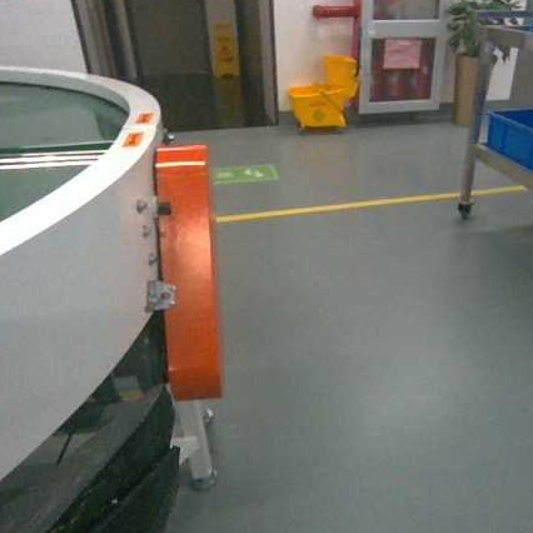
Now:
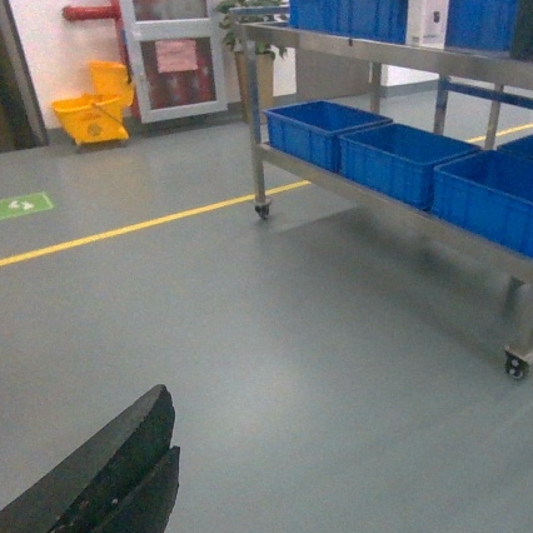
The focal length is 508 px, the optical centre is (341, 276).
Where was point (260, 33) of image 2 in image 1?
[503, 35]
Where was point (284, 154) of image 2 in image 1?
[501, 156]
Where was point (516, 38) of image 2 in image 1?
out of view
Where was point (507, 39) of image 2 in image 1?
out of view
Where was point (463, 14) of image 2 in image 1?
out of view
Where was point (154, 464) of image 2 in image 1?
on the gripper
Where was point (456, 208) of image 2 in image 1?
out of view
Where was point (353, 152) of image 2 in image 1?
out of view
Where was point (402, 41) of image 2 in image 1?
out of view
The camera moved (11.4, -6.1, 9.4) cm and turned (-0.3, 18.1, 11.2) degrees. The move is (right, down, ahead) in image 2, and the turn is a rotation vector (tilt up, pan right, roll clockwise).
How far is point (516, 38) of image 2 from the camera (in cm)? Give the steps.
Same point in image 1: out of view, so can't triangulate
Depth by eye: about 129.5 cm
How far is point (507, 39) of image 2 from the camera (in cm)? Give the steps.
Same point in image 1: out of view, so can't triangulate
Depth by eye: about 145.3 cm
